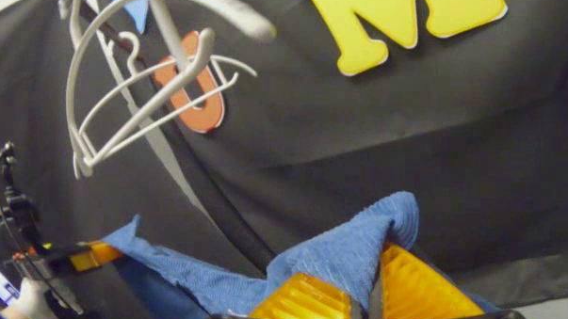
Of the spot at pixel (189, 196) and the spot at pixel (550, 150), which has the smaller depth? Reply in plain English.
The spot at pixel (550, 150) is closer.
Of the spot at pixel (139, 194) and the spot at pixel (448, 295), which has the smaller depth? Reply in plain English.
The spot at pixel (448, 295) is closer.
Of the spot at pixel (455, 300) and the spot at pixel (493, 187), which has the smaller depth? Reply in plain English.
The spot at pixel (455, 300) is closer.
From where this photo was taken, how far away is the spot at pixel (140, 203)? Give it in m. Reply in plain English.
That's 1.081 meters.
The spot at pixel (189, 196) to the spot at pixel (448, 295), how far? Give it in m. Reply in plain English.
Close to 1.061 meters.
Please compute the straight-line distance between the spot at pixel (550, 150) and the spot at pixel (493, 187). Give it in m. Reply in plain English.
About 0.161 meters apart.
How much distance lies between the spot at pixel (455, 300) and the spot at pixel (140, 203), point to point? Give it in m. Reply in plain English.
Around 1.192 meters.
